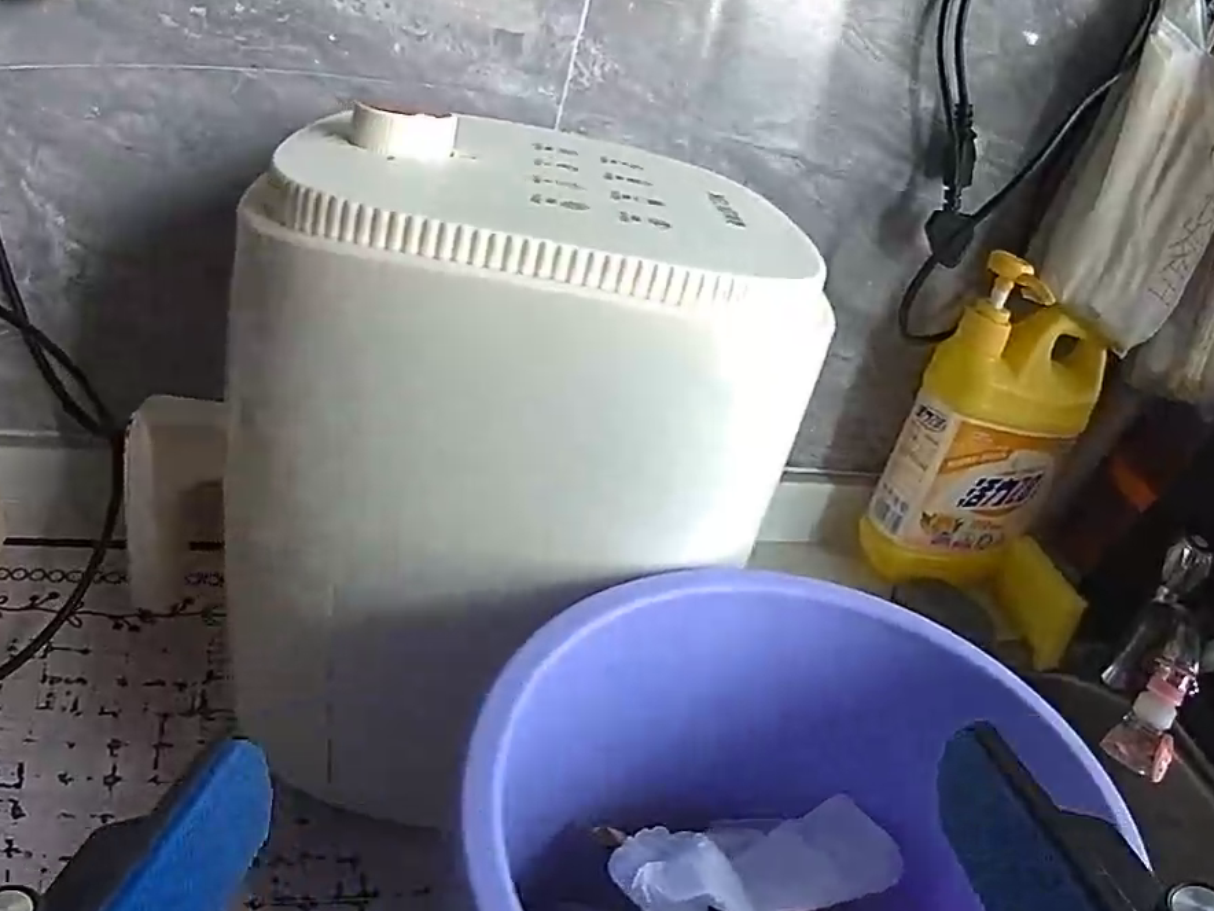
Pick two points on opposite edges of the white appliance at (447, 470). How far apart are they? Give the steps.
Real size ≈ 18.4 cm
Edge pixels: (223, 448), (773, 502)
Size in pixels = √((773 - 223)² + (502 - 448)²) = 553 px
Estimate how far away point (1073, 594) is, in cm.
52.1
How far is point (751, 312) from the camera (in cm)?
22.8
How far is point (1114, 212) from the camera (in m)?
0.444
